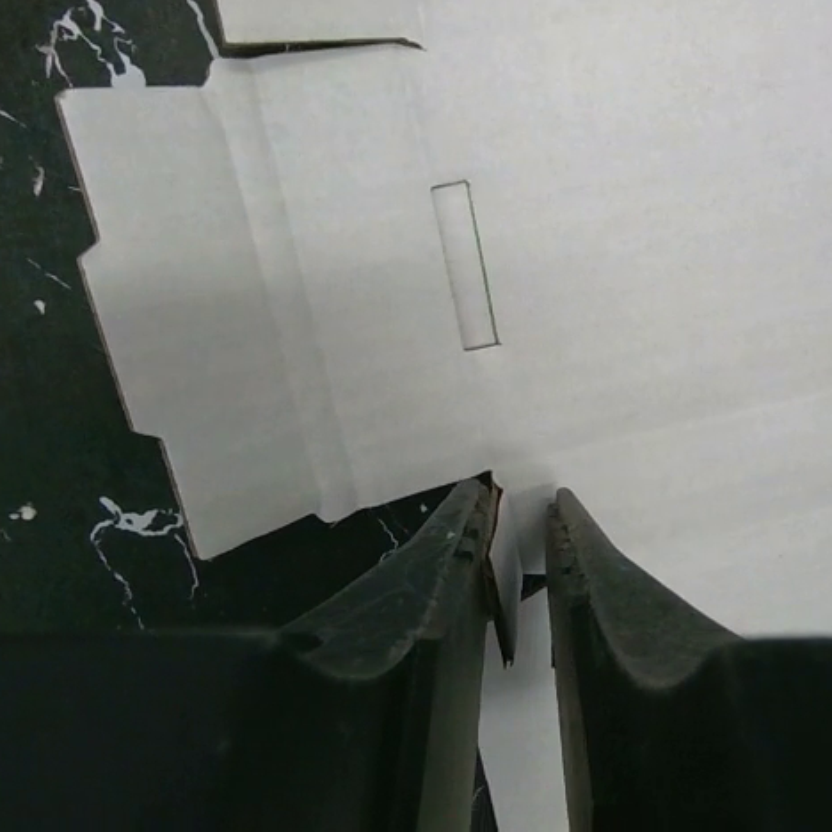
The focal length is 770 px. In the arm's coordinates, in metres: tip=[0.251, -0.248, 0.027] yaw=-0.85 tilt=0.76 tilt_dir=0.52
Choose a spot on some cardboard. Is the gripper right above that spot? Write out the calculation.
Cardboard: pixel (784, 370)
Spot straight below the gripper: (511, 496)
Error right in the picture: about 0.056 m
Error up in the picture: about 0.025 m
Picture right, in the arm's axes = (cos(yaw), sin(yaw)) = (cos(-0.85), sin(-0.85)) = (0.660, -0.751)
Picture up, in the arm's axes = (-sin(yaw), cos(yaw)) = (0.751, 0.660)
Move = error right * picture right + error up * picture up = 0.056 * (0.660, -0.751) + 0.025 * (0.751, 0.660) = (0.056, -0.026) m
Target = tip + move = (0.251, -0.248) + (0.056, -0.026) = (0.307, -0.274) m
Length of the move = sqrt(0.056^2 + (-0.026)^2) = 0.062 m
Lined up (within 0.02 m)? 0.062 >= 0.02, so no
